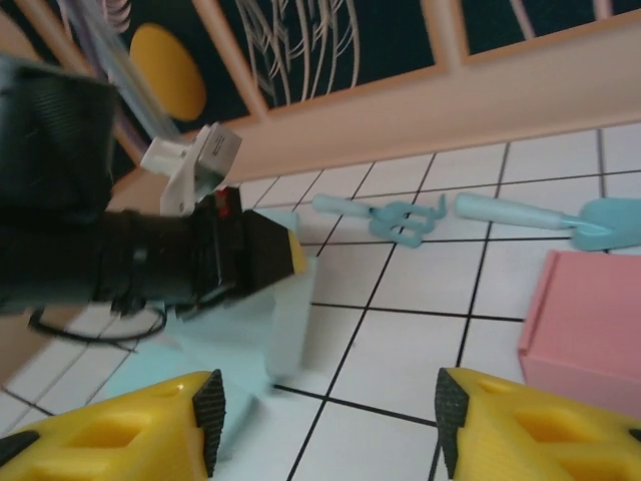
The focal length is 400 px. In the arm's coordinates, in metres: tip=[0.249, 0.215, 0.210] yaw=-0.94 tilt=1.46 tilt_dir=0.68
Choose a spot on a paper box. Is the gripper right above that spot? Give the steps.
Paper box: pixel (285, 321)
Spot straight below the gripper: below the picture
Gap right in the picture ≈ -0.092 m
Gap up in the picture ≈ 0.185 m
Picture right, in the arm's axes = (cos(yaw), sin(yaw)) = (cos(-0.94), sin(-0.94)) = (0.590, -0.808)
Picture up, in the arm's axes = (-sin(yaw), cos(yaw)) = (0.808, 0.590)
Move = gap right * picture right + gap up * picture up = -0.092 * (0.590, -0.808) + 0.185 * (0.808, 0.590) = (0.095, 0.183) m
New position = tip + move = (0.249, 0.215) + (0.095, 0.183) = (0.344, 0.398) m
Length of the move = sqrt(0.095^2 + 0.183^2) = 0.206 m
Lined up (within 0.02 m)? 0.206 >= 0.02, so no
